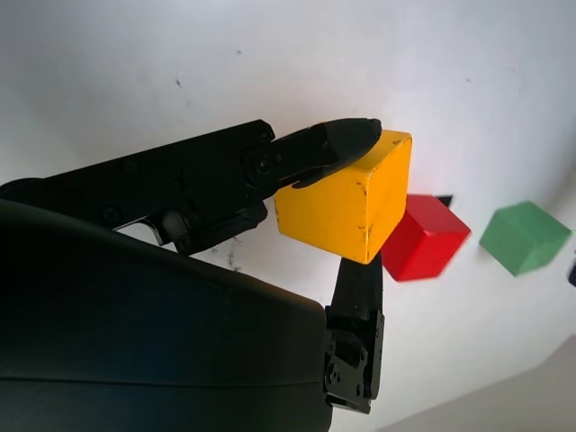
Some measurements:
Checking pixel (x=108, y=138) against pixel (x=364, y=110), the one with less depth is pixel (x=108, y=138).
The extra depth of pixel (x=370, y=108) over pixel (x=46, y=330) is 6.6 inches.
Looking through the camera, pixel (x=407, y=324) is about 17.4 inches away.
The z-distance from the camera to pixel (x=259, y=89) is 7.2 inches.
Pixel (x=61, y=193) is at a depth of 2.7 inches.
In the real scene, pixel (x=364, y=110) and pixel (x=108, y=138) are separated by 5.6 inches, point to point.
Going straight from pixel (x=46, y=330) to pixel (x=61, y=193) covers 1.3 inches.
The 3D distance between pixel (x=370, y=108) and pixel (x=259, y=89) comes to 2.8 inches.
